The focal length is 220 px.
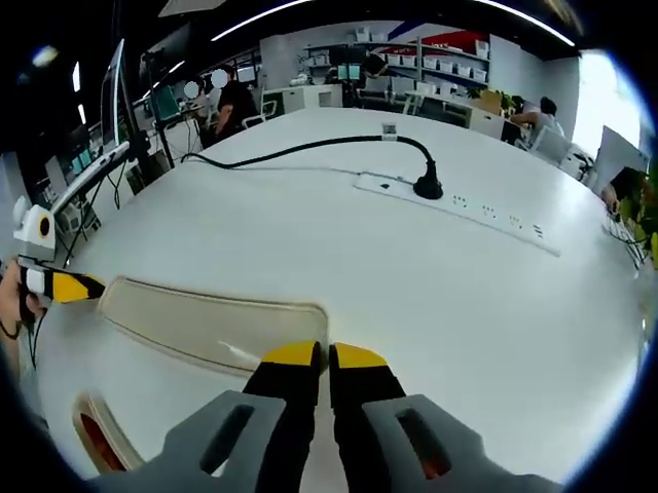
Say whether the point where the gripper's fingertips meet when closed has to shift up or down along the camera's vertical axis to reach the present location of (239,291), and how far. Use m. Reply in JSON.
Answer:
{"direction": "up", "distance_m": 0.021}

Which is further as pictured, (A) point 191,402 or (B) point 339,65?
(B) point 339,65

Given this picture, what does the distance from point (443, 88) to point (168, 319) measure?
288.6cm

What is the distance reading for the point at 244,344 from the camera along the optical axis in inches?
4.68

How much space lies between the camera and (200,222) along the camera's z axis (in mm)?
225

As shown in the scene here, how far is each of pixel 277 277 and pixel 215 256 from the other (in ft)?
0.23

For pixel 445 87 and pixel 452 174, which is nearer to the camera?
pixel 452 174

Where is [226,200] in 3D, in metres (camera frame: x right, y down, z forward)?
(-0.128, -0.058, 0.255)

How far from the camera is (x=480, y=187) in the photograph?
254 mm

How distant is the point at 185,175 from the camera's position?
0.35 metres

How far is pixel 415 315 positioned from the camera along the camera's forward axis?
132mm

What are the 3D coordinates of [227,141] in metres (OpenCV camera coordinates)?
(-0.263, -0.278, 0.488)

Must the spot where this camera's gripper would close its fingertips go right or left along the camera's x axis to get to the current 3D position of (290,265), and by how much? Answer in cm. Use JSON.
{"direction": "left", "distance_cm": 4.0}

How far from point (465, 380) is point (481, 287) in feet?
0.26

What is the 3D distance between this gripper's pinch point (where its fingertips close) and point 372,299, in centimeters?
3.2

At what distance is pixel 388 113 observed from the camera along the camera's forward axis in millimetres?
645

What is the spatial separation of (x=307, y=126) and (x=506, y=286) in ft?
1.76

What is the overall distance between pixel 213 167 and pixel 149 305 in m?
0.30

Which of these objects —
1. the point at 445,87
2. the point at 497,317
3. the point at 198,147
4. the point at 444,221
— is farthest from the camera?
the point at 445,87

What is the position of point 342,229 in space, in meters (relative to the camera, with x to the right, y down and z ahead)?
(0.015, -0.015, 0.199)

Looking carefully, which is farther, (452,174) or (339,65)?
(339,65)

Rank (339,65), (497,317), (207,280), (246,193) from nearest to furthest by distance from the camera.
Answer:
(497,317) < (207,280) < (246,193) < (339,65)

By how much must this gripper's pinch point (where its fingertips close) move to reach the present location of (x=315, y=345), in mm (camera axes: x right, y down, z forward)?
(-17, -5, -26)

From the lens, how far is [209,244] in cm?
19.5

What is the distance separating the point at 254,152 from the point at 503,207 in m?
0.43

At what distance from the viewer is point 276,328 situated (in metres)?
0.13

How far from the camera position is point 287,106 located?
8.522 feet
